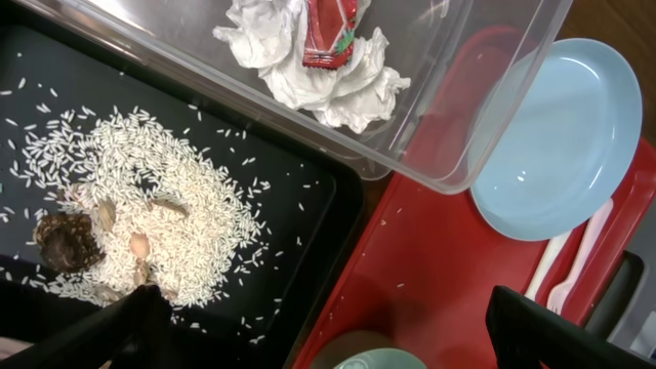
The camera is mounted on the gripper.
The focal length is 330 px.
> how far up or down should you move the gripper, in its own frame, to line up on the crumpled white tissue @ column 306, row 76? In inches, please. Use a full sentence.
The up/down move of the end effector in its own frame that lines it up with the crumpled white tissue @ column 306, row 76 is 1.6 in up.
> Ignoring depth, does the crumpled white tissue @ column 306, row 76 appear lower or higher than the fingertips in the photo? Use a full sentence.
In the photo, the crumpled white tissue @ column 306, row 76 appears higher than the fingertips.
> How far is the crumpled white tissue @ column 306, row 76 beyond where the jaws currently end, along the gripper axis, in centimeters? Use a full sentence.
To be level with the crumpled white tissue @ column 306, row 76, the gripper must still advance 15.7 cm.
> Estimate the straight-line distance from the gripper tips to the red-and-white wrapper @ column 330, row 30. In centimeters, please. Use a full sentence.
The gap from the gripper tips to the red-and-white wrapper @ column 330, row 30 is around 17.5 cm.
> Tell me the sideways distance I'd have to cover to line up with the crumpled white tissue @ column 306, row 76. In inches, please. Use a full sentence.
Measured left/right from the fingertips, the crumpled white tissue @ column 306, row 76 sits 0.5 in left.
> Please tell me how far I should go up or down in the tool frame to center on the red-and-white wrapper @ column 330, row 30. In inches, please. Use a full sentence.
The gripper's vertical error to the red-and-white wrapper @ column 330, row 30, expressed in its own frame, is 2.7 in up.
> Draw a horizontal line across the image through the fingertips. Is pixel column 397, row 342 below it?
Yes.
